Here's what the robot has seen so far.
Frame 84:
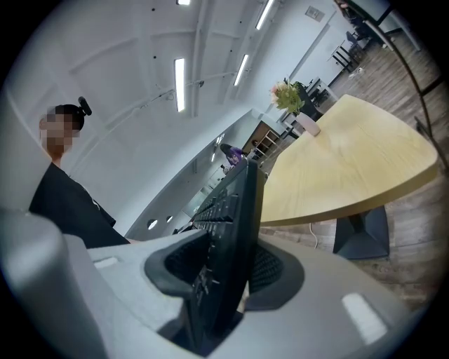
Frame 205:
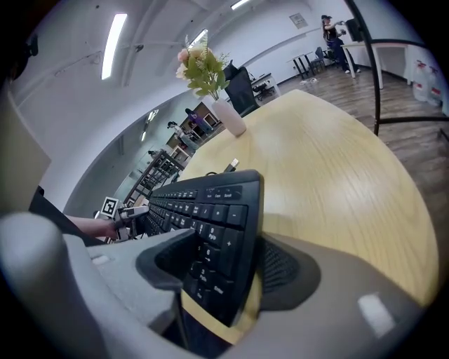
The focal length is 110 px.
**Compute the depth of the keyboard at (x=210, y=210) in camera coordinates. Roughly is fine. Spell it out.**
Nine centimetres

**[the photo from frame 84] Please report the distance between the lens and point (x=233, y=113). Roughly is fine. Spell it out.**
Four hundred sixty-six centimetres

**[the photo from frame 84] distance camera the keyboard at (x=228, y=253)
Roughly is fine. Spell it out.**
Seven centimetres

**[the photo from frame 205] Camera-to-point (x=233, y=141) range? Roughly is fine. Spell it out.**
Thirty-three centimetres

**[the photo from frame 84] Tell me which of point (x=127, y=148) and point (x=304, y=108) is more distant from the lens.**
Point (x=127, y=148)

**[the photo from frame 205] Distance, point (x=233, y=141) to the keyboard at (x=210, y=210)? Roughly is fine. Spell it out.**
Twenty-nine centimetres

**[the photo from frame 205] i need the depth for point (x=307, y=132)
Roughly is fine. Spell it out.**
Fifteen centimetres

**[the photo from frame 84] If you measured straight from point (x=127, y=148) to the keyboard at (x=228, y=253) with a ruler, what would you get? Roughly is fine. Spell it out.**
Three hundred seventy-five centimetres

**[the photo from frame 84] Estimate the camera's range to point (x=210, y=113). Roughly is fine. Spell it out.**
Four hundred twenty-eight centimetres

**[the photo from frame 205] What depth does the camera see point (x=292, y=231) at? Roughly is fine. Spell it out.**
Nine centimetres

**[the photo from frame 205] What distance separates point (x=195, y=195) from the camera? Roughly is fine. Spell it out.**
Eleven centimetres

